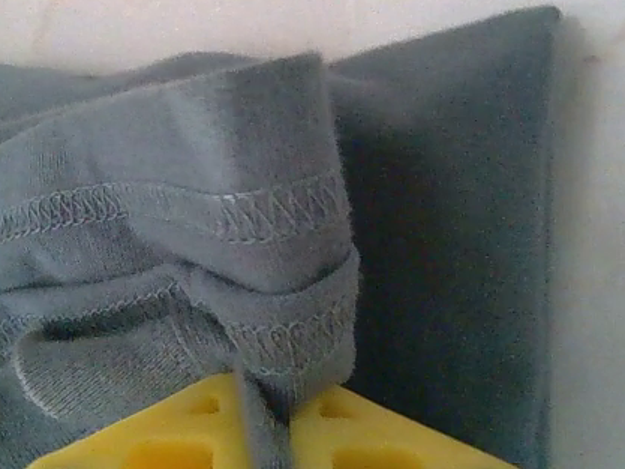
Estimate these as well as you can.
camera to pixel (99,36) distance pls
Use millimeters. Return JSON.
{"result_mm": 194}
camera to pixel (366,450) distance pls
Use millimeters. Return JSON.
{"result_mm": 73}
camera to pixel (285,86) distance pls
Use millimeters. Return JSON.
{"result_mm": 75}
